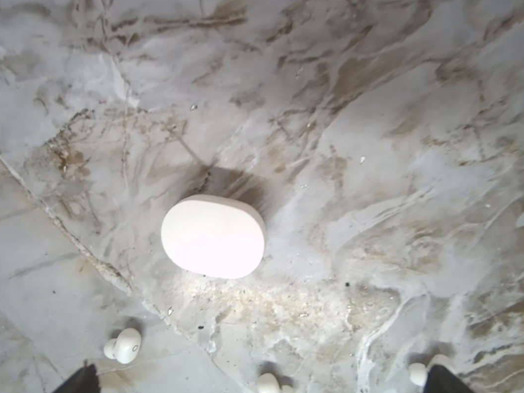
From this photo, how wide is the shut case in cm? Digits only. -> 6.0
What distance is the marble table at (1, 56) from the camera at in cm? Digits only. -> 20.2
